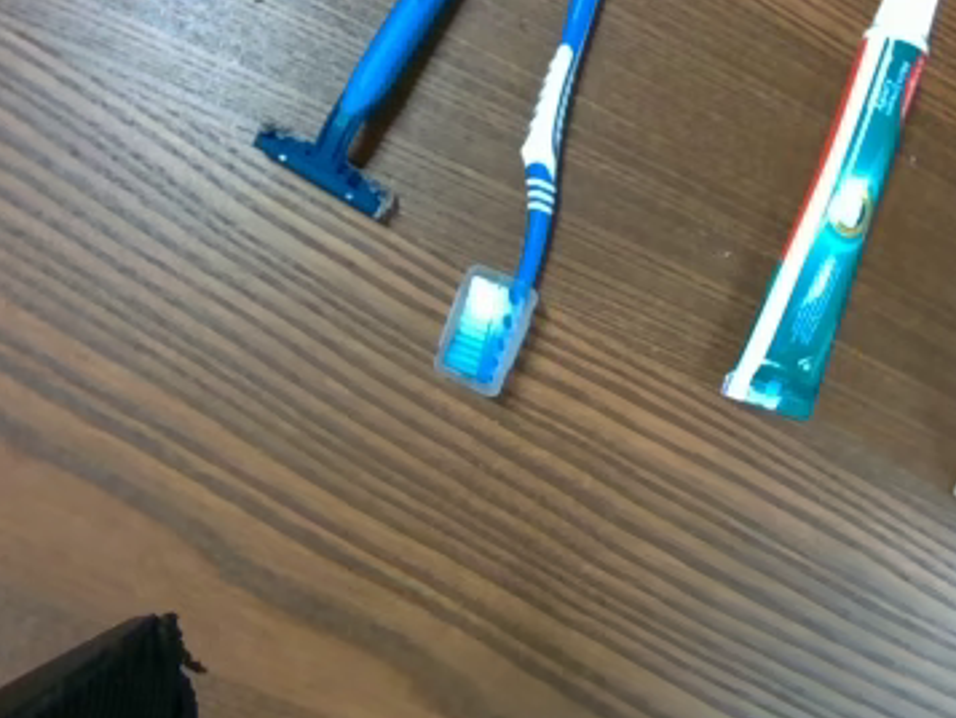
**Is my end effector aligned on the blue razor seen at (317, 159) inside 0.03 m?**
No.

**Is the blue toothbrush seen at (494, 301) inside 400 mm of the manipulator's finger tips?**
Yes.

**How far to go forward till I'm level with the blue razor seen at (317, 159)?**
18.4 cm in the pointing direction.

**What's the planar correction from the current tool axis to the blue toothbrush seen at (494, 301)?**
It's 3.4 cm left and 2.9 cm down in the gripper's frame.

